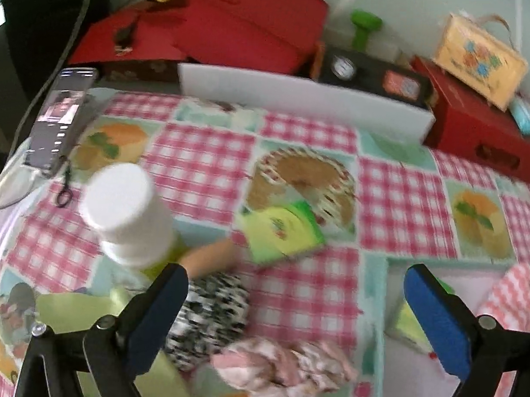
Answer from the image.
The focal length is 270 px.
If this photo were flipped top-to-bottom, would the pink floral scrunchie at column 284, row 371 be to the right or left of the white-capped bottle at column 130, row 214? Right.
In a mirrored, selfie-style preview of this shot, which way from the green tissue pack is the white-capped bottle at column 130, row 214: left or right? Right.
